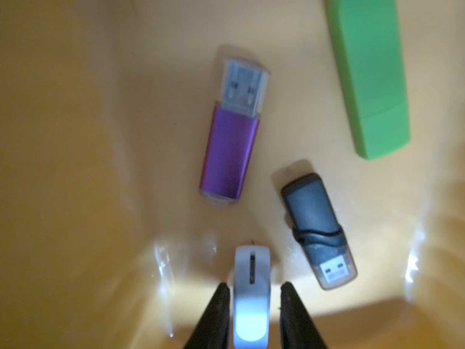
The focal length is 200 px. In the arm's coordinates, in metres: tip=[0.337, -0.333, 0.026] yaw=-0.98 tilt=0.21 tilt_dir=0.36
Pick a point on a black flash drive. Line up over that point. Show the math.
Black flash drive: at (317, 230)
Going straight down, the gripper lands at: (260, 275)
Error right in the picture: about 0.025 m
Error up in the picture: about 0.029 m
Picture right, in the arm's axes = (cos(yaw), sin(yaw)) = (cos(-0.98), sin(-0.98)) = (0.557, -0.830)
Picture up, in the arm's axes = (-sin(yaw), cos(yaw)) = (0.830, 0.557)
Move = error right * picture right + error up * picture up = 0.025 * (0.557, -0.830) + 0.029 * (0.830, 0.557) = (0.038, -0.005) m
Target = tip + move = (0.337, -0.333) + (0.038, -0.005) = (0.375, -0.338) m
Length of the move = sqrt(0.038^2 + (-0.005)^2) = 0.038 m
Lined up to begin with (within 0.02 m)? 0.038 >= 0.02, so no
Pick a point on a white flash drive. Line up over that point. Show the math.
White flash drive: at (252, 269)
Going straight down, the gripper lands at: (260, 275)
Error right in the picture: about -0.004 m
Error up in the picture: about 0.015 m
Picture right, in the arm's axes = (cos(yaw), sin(yaw)) = (cos(-0.98), sin(-0.98)) = (0.557, -0.830)
Picture up, in the arm's axes = (-sin(yaw), cos(yaw)) = (0.830, 0.557)
Move = error right * picture right + error up * picture up = -0.004 * (0.557, -0.830) + 0.015 * (0.830, 0.557) = (0.010, 0.012) m
Target = tip + move = (0.337, -0.333) + (0.010, 0.012) = (0.347, -0.321) m
Length of the move = sqrt(0.010^2 + 0.012^2) = 0.016 m
Lined up to begin with (within 0.02 m)? 0.016 < 0.02, so yes
